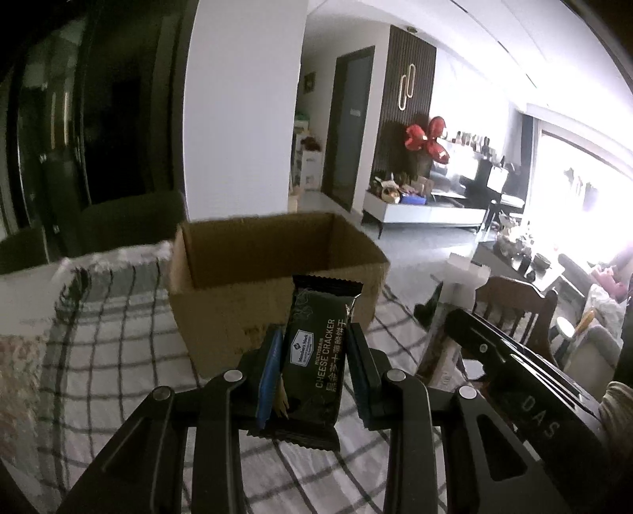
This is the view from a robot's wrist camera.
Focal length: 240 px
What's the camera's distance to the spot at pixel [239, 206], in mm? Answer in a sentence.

The distance between the lens and the spot at pixel [239, 206] is 1319 mm.

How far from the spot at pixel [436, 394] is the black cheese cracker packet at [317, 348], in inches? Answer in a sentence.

The Euclidean distance from the black cheese cracker packet at [317, 348] to the spot at pixel [436, 394] measures 2.3 in.

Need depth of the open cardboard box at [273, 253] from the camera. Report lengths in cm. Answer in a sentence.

The estimated depth of the open cardboard box at [273, 253] from the camera is 36.3 cm.

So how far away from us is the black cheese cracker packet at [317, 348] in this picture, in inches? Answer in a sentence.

From the viewpoint of this photo, the black cheese cracker packet at [317, 348] is 4.4 in away.

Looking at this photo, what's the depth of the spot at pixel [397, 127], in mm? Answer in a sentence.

From where the picture was taken, the spot at pixel [397, 127] is about 2108 mm away.

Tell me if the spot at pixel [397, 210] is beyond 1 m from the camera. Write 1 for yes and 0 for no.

1

